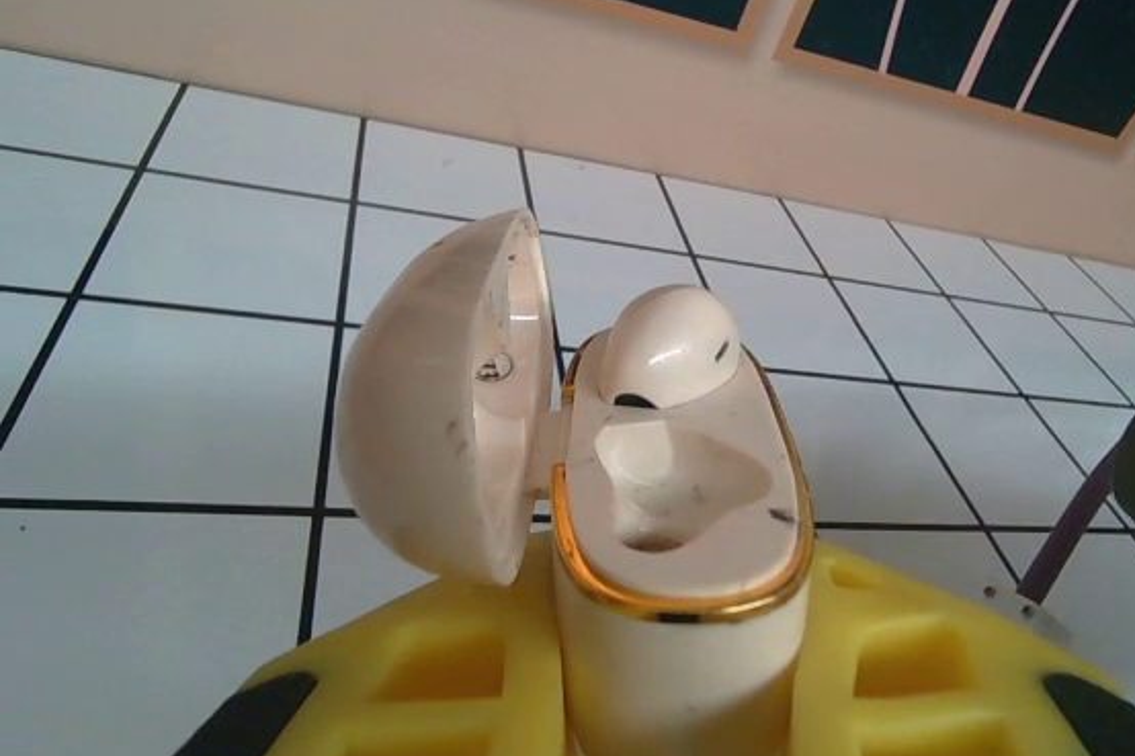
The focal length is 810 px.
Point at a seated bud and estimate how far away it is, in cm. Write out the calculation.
Location: (662, 349)
Endpoints: (669, 287), (669, 406)
Span in the image = 406 - 287 = 119 px
Physical span ≈ 1.3 cm
Depth = focal length * physical span / span in the image = 810 * 1.3 / 119 = 8.8 cm
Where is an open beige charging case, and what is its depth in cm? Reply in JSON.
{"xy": [677, 615], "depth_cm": 5.9}
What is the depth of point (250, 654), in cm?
23.5
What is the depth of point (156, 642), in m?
0.230
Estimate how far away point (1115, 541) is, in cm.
41.3
